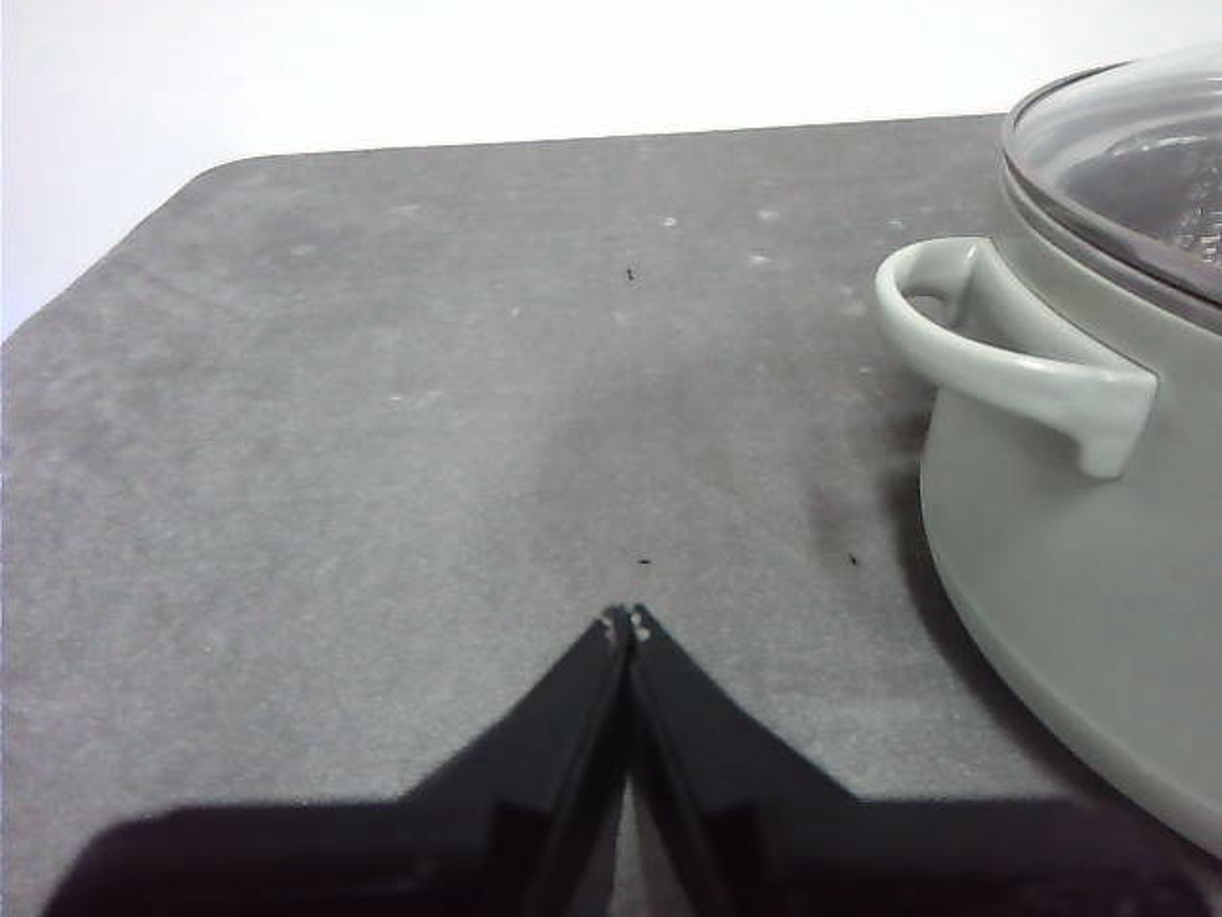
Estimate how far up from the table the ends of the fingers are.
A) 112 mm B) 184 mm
A

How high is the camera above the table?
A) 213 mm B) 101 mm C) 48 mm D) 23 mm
A

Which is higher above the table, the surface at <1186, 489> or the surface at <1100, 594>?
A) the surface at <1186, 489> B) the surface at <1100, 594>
A

